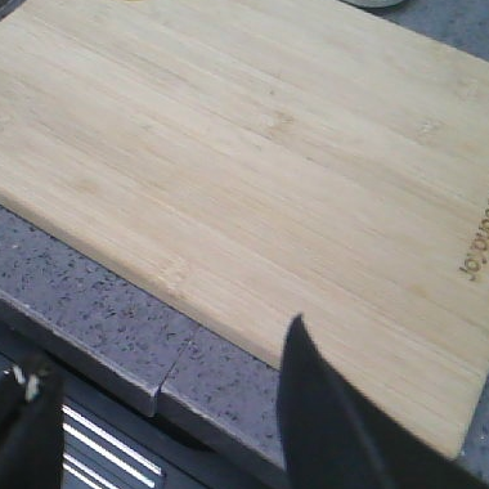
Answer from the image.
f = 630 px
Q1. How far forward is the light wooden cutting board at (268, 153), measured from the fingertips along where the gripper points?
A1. Close to 241 mm.

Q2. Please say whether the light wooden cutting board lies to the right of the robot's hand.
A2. yes

